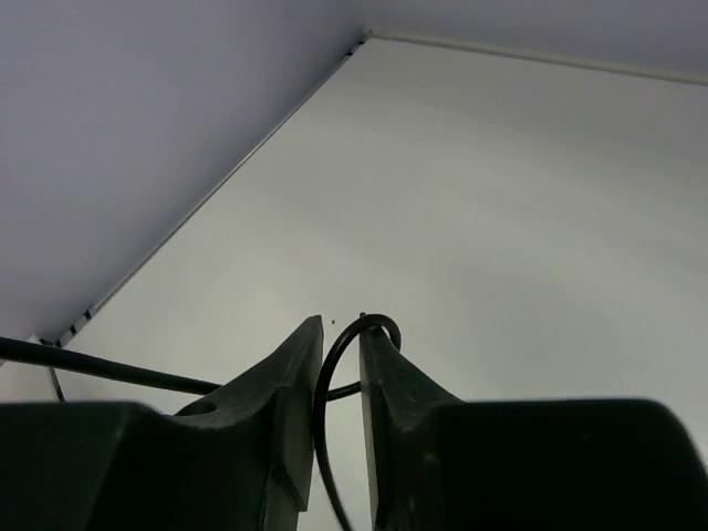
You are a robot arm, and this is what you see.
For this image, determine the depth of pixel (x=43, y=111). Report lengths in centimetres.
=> Its depth is about 54.6 cm.
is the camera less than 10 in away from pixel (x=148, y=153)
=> No.
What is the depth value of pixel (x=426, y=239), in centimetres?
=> 45.3 cm, roughly.
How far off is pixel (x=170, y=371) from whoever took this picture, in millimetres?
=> Estimated at 498 mm.
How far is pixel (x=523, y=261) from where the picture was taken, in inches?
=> It's 15.5 in away.
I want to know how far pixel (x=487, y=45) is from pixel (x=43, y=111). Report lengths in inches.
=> They're about 23.0 in apart.
